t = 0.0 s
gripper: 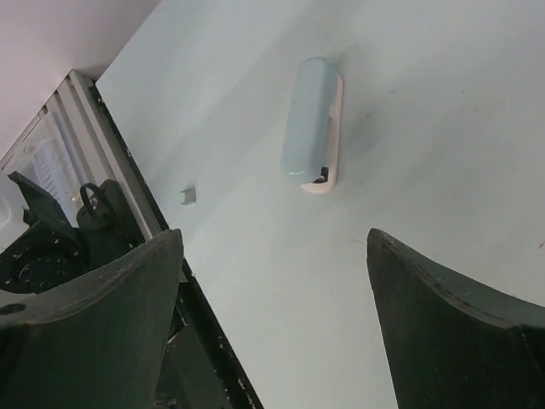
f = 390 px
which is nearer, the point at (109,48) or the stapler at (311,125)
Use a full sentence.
Of the two, the point at (109,48) and the stapler at (311,125), the one nearest the camera is the stapler at (311,125).
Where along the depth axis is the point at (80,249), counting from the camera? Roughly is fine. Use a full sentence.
The range from the camera to the point at (80,249) is 33 centimeters.
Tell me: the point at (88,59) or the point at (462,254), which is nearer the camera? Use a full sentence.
From the camera's viewpoint, the closer of the point at (88,59) and the point at (462,254) is the point at (462,254).
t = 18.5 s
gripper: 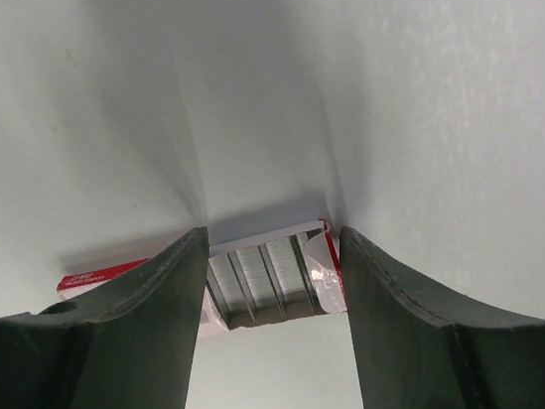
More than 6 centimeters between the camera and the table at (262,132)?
yes
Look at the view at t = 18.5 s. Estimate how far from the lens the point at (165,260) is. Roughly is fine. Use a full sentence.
The picture puts the point at (165,260) at a depth of 11 centimeters.
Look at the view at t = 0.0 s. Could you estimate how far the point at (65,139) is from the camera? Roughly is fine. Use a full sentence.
From the lens, the point at (65,139) is about 52 centimeters away.
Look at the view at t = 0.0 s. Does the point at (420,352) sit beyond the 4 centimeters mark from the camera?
yes
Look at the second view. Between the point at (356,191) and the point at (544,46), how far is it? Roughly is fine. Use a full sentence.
The real-world distance between the point at (544,46) and the point at (356,191) is approximately 7 centimeters.
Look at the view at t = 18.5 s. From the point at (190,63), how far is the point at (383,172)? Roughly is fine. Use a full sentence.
The distance separating the point at (190,63) and the point at (383,172) is roughly 7 centimeters.
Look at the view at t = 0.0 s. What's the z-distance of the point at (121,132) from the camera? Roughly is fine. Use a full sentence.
From the lens, the point at (121,132) is about 47 centimeters away.
